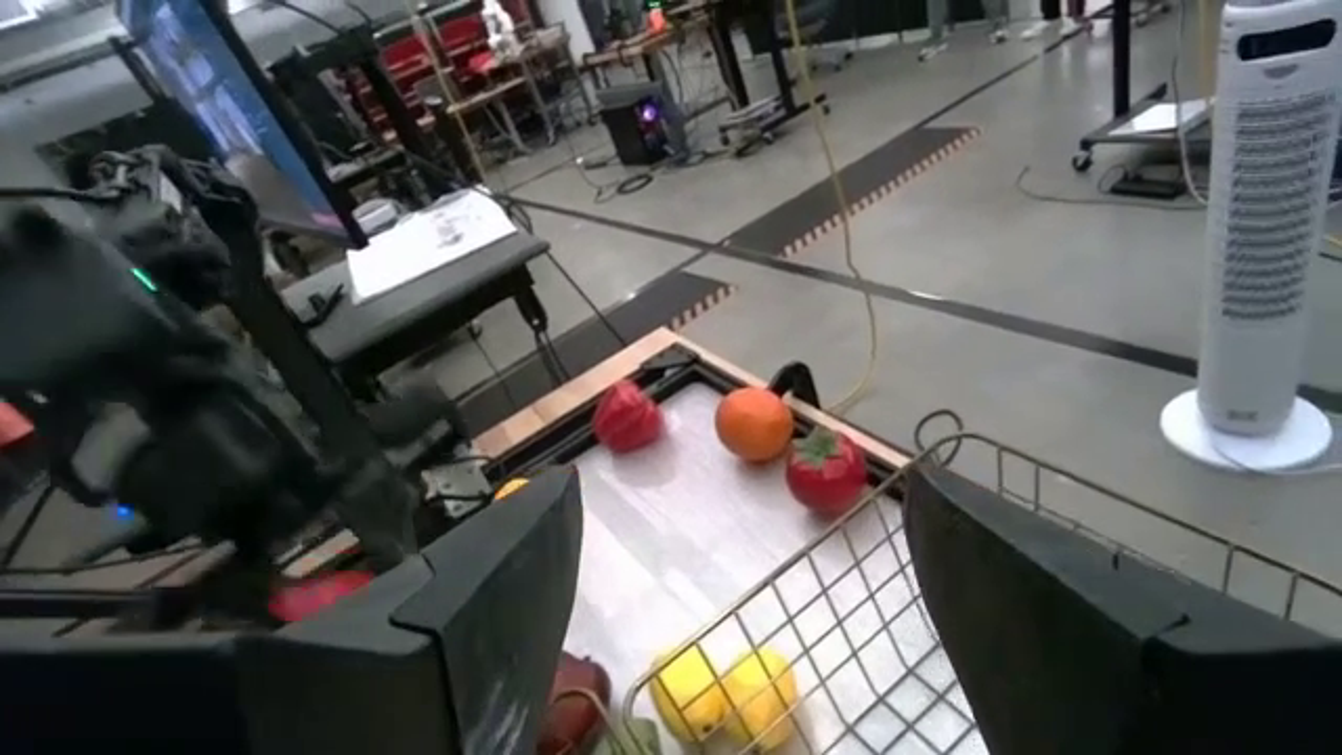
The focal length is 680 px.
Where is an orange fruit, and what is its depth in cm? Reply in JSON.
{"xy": [751, 420], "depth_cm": 67.1}
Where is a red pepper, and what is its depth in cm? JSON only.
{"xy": [827, 462], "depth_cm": 58.2}
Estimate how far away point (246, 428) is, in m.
0.322
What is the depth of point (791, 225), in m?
3.668
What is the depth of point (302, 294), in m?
1.327
